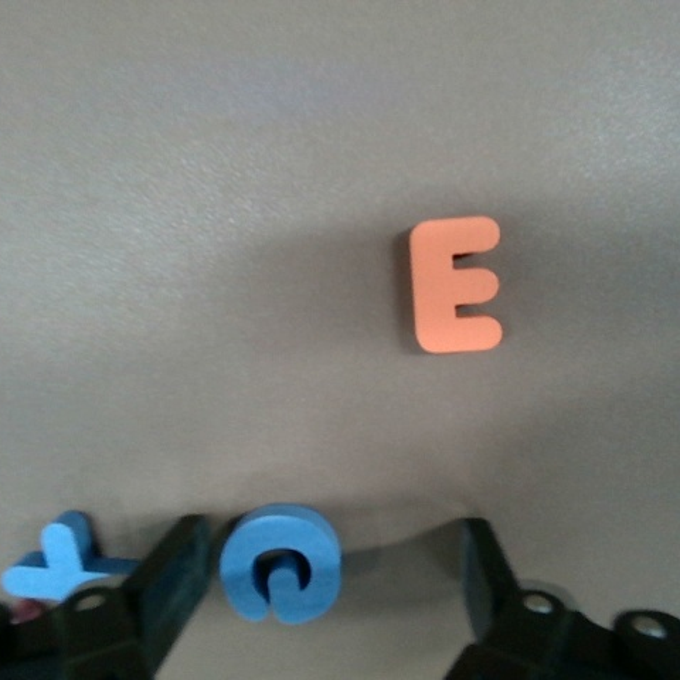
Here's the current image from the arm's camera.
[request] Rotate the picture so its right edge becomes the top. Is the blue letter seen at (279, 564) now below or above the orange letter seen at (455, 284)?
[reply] Below.
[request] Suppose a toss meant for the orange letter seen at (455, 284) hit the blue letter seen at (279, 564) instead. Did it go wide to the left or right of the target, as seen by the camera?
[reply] Left.
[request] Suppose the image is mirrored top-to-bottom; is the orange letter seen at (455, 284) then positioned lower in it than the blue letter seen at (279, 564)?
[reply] Yes.
